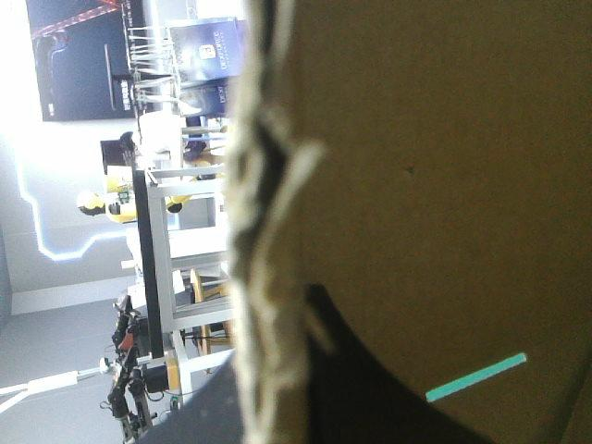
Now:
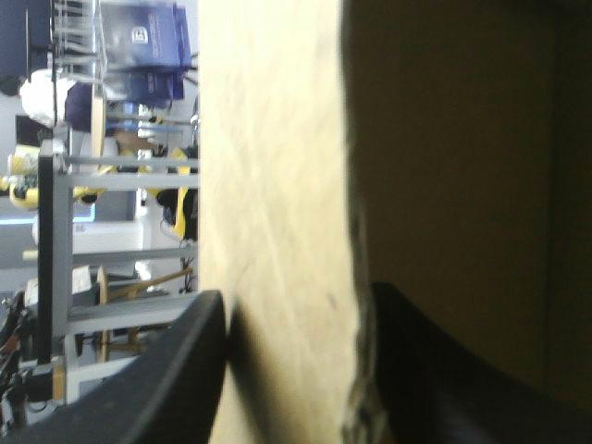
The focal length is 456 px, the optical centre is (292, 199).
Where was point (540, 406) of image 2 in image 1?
on the gripper
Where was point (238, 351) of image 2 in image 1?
moved
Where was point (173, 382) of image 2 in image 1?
on the gripper
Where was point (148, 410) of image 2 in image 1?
on the gripper
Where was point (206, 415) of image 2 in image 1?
on the gripper
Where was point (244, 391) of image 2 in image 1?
moved
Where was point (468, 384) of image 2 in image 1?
on the gripper
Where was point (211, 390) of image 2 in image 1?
on the gripper
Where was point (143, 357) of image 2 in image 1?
on the gripper
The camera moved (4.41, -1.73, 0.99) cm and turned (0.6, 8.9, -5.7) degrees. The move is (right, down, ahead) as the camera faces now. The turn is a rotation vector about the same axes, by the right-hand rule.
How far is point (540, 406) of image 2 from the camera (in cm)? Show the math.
Match in image 1: it moves with the camera, so can't triangulate
Depth ≈ 6.5 cm
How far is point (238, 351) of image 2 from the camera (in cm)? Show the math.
Match in image 1: it moved, so can't triangulate
Depth ≈ 11.3 cm
